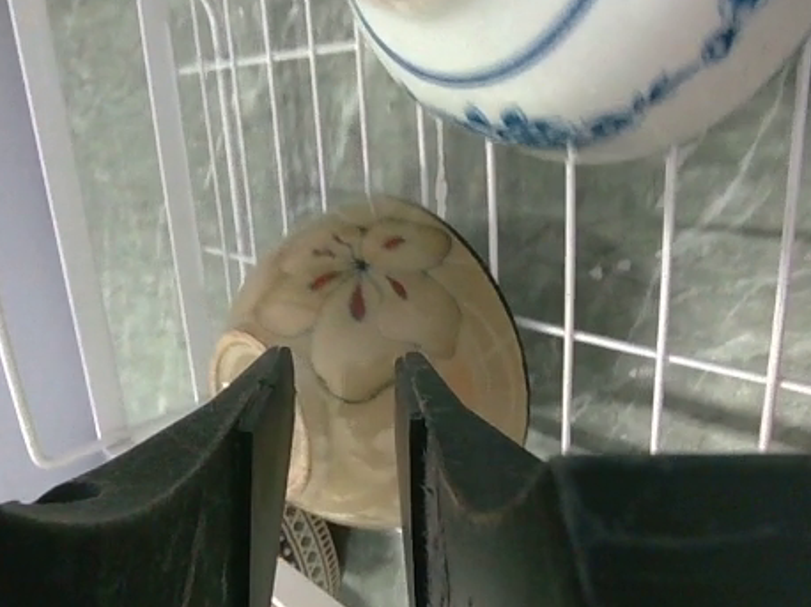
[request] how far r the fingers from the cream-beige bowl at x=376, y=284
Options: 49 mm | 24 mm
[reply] 49 mm
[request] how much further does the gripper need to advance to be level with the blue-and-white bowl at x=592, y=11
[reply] 30 mm
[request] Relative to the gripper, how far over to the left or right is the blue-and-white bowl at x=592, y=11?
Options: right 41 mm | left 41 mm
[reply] right 41 mm
